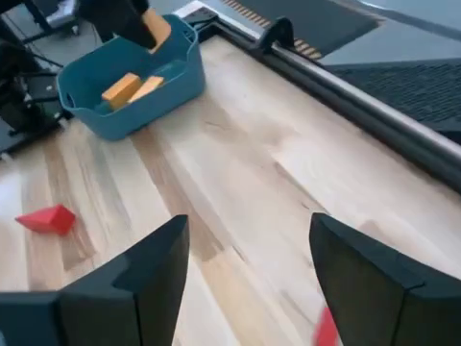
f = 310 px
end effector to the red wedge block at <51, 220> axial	0.222 meters.
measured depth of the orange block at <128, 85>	0.485 meters.
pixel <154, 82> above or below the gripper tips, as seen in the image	Above.
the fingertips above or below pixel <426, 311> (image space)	Above.
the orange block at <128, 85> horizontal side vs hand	Left.
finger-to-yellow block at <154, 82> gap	0.410 meters.
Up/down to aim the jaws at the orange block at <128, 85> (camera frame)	Up.
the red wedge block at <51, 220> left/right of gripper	Left.
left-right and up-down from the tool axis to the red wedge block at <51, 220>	0.207 meters left, then 0.120 meters down.
